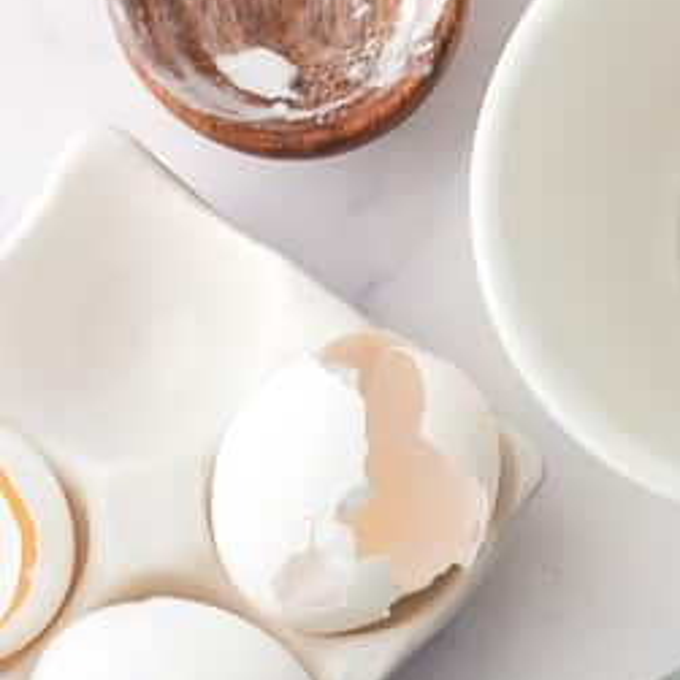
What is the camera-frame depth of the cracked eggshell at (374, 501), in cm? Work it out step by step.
Edges: (357, 328), (355, 635)
Real span parallel to the image plane ≈ 5.7 cm
Span in pixels = √((357 - 355)² + (635 - 328)²) = 307 px
Focal length ≈ 5660 px
Distance = focal length × real span / span in pixels = 5660 × 5.7 / 307 = 105.1 cm
